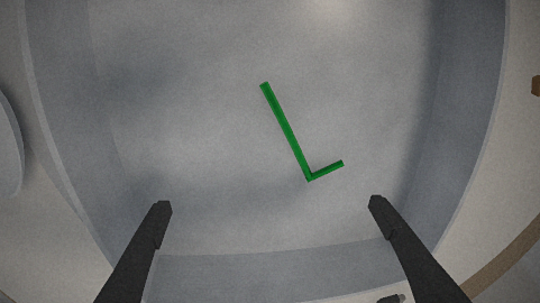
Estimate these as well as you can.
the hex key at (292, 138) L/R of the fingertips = right
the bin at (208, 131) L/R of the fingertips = left
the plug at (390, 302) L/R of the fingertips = right
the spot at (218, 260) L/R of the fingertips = left
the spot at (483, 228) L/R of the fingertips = right
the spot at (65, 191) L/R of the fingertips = left
